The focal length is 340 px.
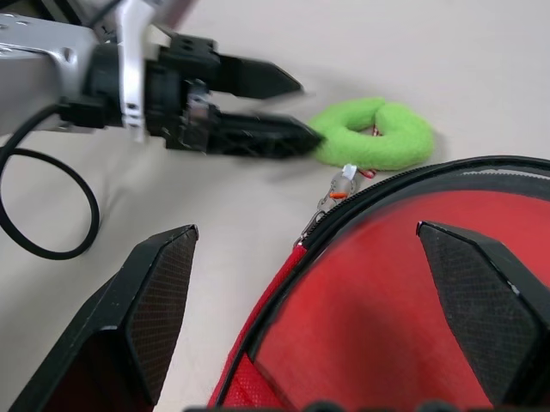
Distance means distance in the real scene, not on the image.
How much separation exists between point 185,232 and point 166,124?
132 millimetres

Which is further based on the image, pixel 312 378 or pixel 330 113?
pixel 330 113

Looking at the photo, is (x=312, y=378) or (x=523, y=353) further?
(x=312, y=378)

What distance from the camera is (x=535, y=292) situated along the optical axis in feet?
0.211

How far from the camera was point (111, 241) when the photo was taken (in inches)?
9.58

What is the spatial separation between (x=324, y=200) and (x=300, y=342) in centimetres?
9.6

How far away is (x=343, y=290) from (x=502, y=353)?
7.8cm

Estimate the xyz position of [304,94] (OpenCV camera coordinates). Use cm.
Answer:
(2.9, -9.3, 28.5)

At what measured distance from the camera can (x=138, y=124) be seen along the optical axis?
7.90 inches

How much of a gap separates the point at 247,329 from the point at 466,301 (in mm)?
96

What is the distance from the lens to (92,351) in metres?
0.057

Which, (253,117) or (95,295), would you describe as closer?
(95,295)

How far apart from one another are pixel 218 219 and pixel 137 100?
0.286 ft

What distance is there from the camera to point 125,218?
252 millimetres

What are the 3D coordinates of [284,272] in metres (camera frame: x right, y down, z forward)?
(0.006, 0.030, 0.152)

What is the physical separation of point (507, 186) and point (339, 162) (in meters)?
0.096

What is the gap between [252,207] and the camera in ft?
0.739

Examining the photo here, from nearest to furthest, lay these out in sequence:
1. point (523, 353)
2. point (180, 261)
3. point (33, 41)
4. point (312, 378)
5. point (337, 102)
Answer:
point (523, 353), point (180, 261), point (312, 378), point (33, 41), point (337, 102)

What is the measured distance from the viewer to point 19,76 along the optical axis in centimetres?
18.3

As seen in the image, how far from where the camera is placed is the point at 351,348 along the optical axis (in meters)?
0.138

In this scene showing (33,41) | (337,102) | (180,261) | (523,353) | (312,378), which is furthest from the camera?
(337,102)

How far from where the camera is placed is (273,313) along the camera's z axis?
0.152 meters

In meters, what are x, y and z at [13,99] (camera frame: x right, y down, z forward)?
(-0.142, -0.059, 0.186)
